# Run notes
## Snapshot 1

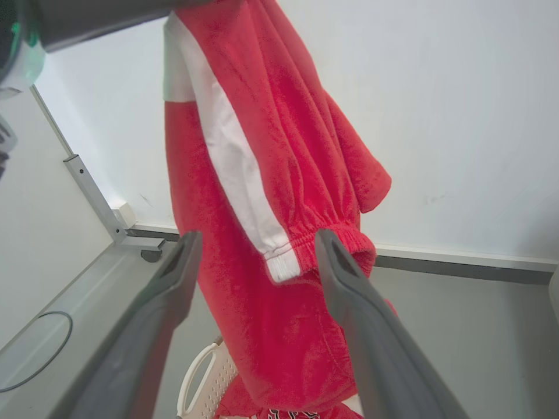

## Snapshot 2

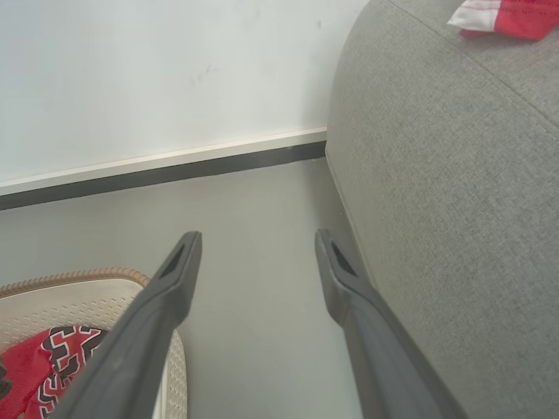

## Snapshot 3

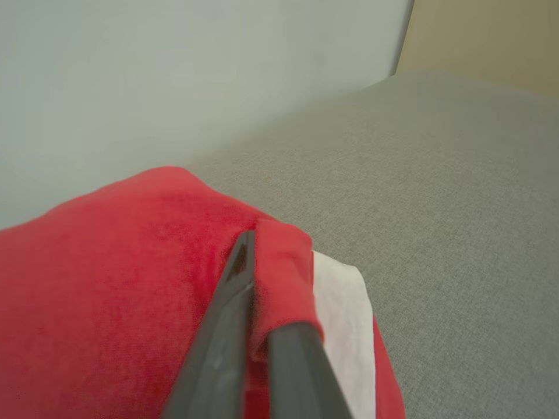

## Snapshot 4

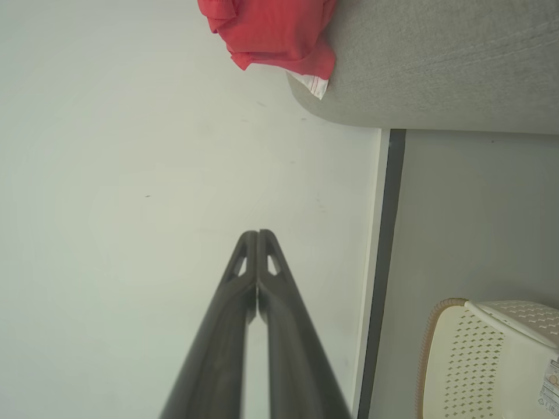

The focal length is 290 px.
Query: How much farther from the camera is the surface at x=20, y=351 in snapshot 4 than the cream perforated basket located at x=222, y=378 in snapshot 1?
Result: 0.112 meters
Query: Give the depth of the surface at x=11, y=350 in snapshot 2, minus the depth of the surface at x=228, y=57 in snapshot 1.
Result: 0.201 meters
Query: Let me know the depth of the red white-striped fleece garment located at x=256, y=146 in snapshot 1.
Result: 0.151 meters
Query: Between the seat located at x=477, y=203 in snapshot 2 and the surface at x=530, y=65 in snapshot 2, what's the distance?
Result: 0.081 meters
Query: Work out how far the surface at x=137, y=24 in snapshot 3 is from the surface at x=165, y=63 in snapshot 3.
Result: 0.060 meters
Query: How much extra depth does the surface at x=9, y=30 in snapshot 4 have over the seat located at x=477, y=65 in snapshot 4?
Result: 0.318 meters
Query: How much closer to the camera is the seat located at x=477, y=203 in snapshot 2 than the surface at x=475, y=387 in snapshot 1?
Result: 0.299 meters
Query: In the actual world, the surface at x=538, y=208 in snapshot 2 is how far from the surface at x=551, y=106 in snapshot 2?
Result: 0.053 meters
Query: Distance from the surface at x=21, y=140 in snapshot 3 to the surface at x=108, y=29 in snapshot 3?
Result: 0.179 meters
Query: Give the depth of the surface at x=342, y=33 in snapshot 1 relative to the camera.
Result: 0.503 meters
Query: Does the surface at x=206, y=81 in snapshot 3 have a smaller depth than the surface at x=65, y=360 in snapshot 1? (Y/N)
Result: Y
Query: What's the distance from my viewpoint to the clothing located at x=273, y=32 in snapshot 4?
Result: 0.256 meters
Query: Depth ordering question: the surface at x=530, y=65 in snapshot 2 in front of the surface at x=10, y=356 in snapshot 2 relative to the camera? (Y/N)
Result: Y
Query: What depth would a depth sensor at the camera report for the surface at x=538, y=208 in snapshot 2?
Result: 0.135 meters
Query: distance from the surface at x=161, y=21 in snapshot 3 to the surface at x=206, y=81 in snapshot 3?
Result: 0.111 meters
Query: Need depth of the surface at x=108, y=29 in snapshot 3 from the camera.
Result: 0.367 meters
